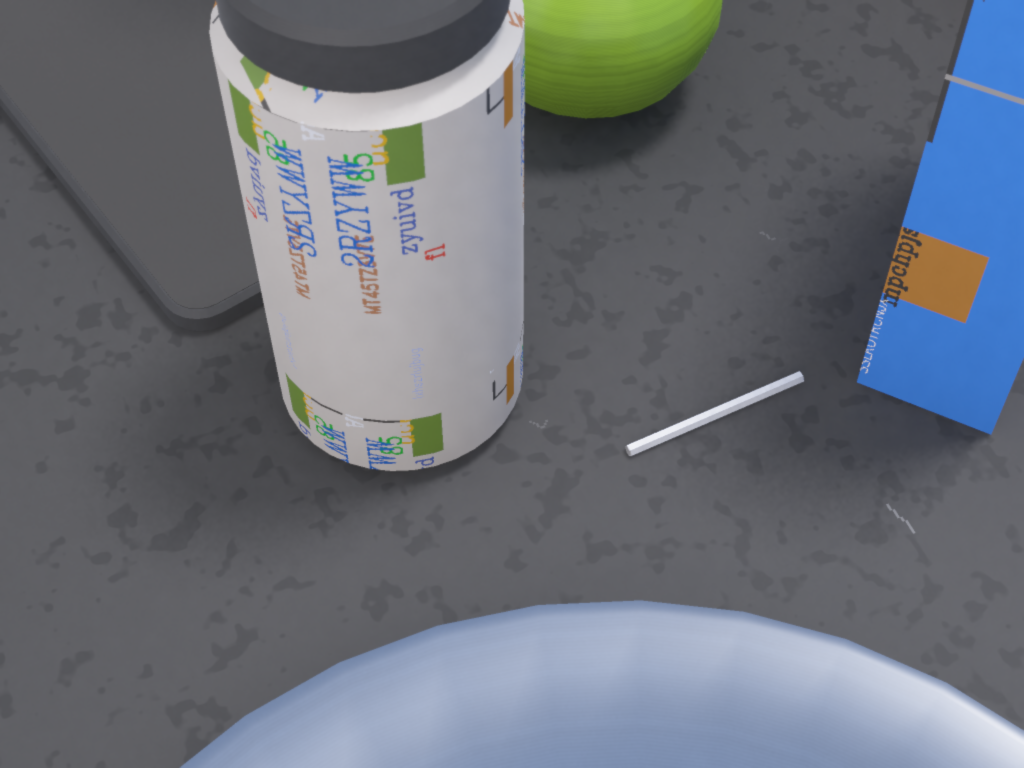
1. Is it point <533, 44> or point <443, 633> that's closer to the camera? Tell me briefly.
Point <443, 633> is closest.
2. quick q: point <569, 695> farther from cam than point <270, 380>? True or false?
false
3. Which of point <108, 178> and point <312, 130> is the camera farther from? Tell me briefly.
Point <108, 178>, by depth.
